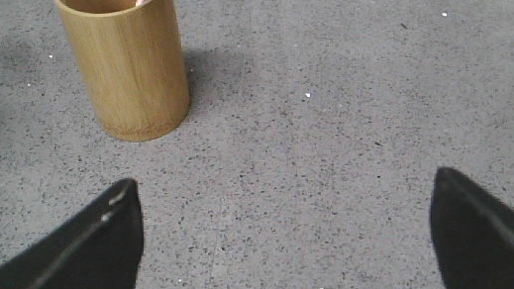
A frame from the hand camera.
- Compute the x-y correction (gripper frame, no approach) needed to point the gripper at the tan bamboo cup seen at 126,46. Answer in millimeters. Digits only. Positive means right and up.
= [-111, -27]
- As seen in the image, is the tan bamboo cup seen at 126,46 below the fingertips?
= No
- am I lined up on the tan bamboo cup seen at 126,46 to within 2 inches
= No
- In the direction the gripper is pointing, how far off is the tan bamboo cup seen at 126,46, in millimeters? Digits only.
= 221
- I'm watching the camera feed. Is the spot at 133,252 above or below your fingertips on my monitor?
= Below
